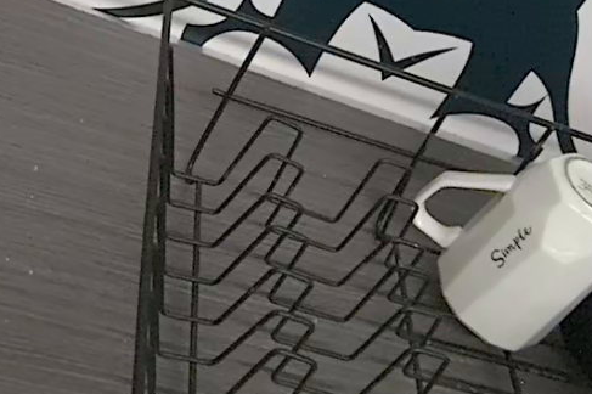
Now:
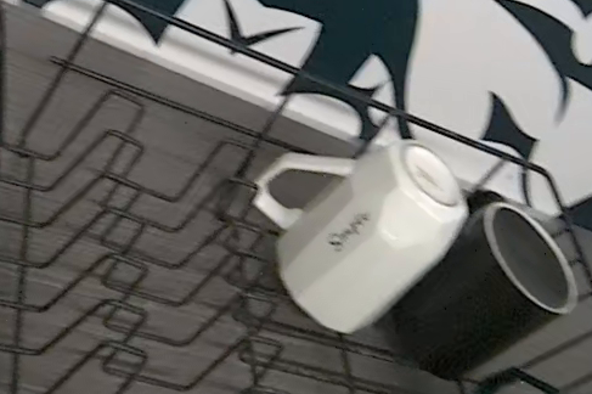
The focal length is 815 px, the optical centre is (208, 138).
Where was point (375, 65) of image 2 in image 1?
[532, 81]
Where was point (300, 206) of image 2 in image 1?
[461, 223]
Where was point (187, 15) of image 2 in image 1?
[340, 42]
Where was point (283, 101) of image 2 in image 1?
[437, 122]
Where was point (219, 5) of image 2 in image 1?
[370, 31]
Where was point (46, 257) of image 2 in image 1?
[215, 275]
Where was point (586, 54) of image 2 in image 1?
out of view
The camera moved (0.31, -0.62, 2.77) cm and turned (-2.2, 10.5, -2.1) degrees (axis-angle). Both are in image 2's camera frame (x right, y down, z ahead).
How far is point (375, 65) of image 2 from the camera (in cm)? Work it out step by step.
In image 1: (532, 81)
Lens distortion: small
Without the rotation = (532, 81) rotated by (2.2, -10.5, 2.1) degrees = (372, 62)
Parallax in x = 372 - 375 = -3 px, too small to triangulate
Depth ~ 74.1 cm
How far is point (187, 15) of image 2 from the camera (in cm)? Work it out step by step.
In image 1: (340, 42)
Lens distortion: small, but non-square pixels can throw off triangulation
Depth ~ 68.1 cm
